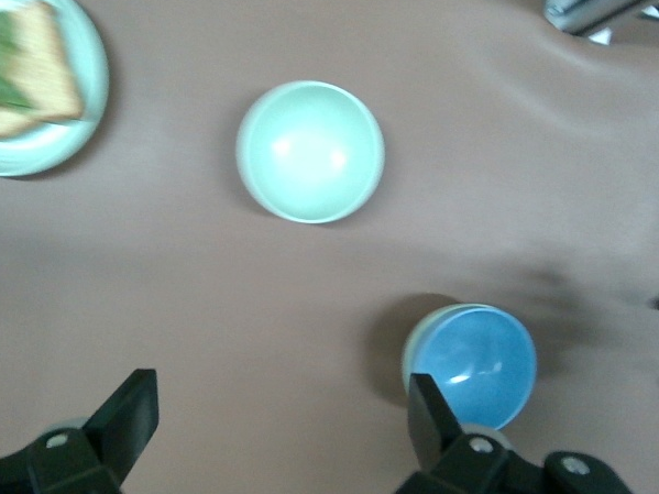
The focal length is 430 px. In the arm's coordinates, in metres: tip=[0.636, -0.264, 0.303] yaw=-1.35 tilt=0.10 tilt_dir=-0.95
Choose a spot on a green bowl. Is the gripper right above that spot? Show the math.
Green bowl: pixel (308, 152)
Where the gripper would land: (275, 278)
Offset right in the picture: about 0.039 m
Offset up in the picture: about 0.136 m
Picture right, in the arm's axes = (cos(yaw), sin(yaw)) = (cos(-1.35), sin(-1.35)) = (0.219, -0.976)
Picture up, in the arm's axes = (-sin(yaw), cos(yaw)) = (0.976, 0.219)
Move = offset right * picture right + offset up * picture up = 0.039 * (0.219, -0.976) + 0.136 * (0.976, 0.219) = (0.141, -0.008) m
New position = tip + move = (0.636, -0.264) + (0.141, -0.008) = (0.777, -0.272) m
Length of the move = sqrt(0.141^2 + (-0.008)^2) = 0.141 m
Lined up (within 0.02 m)? 0.141 >= 0.02, so no
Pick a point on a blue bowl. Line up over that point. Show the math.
Blue bowl: pixel (472, 364)
Where the gripper would land: (275, 278)
Offset right in the picture: about 0.217 m
Offset up in the picture: about -0.103 m
Picture right, in the arm's axes = (cos(yaw), sin(yaw)) = (cos(-1.35), sin(-1.35)) = (0.219, -0.976)
Picture up, in the arm's axes = (-sin(yaw), cos(yaw)) = (0.976, 0.219)
Move = offset right * picture right + offset up * picture up = 0.217 * (0.219, -0.976) + (-0.103) * (0.976, 0.219) = (-0.053, -0.234) m
New position = tip + move = (0.636, -0.264) + (-0.053, -0.234) = (0.583, -0.498) m
Length of the move = sqrt((-0.053)^2 + (-0.234)^2) = 0.240 m
Lined up already (within 0.02 m)? 0.240 >= 0.02, so no
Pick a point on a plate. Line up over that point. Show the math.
Plate: pixel (91, 66)
Where the gripper would land: (275, 278)
Offset right in the picture: about -0.179 m
Offset up in the picture: about 0.224 m
Picture right, in the arm's axes = (cos(yaw), sin(yaw)) = (cos(-1.35), sin(-1.35)) = (0.219, -0.976)
Picture up, in the arm's axes = (-sin(yaw), cos(yaw)) = (0.976, 0.219)
Move = offset right * picture right + offset up * picture up = -0.179 * (0.219, -0.976) + 0.224 * (0.976, 0.219) = (0.179, 0.224) m
New position = tip + move = (0.636, -0.264) + (0.179, 0.224) = (0.815, -0.040) m
Length of the move = sqrt(0.179^2 + 0.224^2) = 0.287 m
Lined up already (within 0.02 m)? 0.287 >= 0.02, so no
